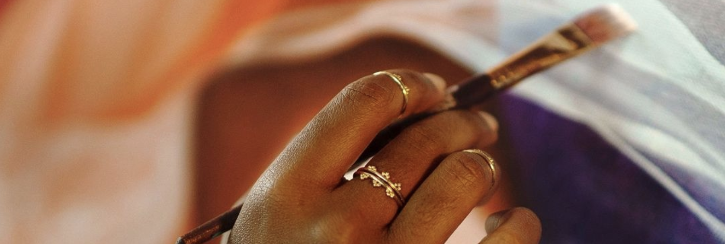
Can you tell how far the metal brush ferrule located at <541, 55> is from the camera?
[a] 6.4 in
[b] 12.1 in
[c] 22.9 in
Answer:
[b]
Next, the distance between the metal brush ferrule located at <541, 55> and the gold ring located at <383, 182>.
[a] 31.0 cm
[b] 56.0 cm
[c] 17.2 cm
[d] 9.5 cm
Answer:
[d]
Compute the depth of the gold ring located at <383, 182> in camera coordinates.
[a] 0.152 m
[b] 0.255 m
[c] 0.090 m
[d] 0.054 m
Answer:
[b]
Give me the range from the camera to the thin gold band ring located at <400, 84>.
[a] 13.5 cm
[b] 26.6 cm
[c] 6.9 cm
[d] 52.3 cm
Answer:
[b]
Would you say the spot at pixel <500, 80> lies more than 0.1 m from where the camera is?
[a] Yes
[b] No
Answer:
[a]
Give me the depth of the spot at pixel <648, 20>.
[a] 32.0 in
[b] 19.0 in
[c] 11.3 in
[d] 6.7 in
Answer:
[c]
